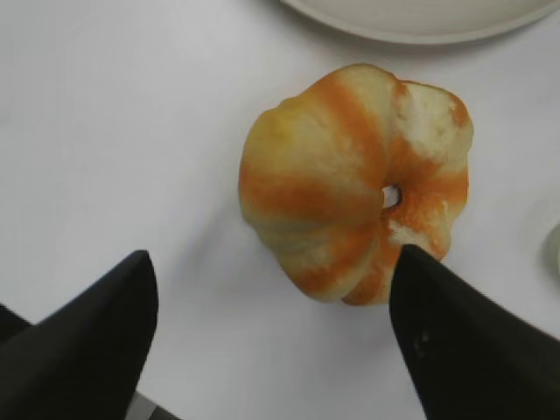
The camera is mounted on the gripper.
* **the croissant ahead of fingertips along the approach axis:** 0.8 in
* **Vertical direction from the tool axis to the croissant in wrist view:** up
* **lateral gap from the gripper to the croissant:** right 0.9 in
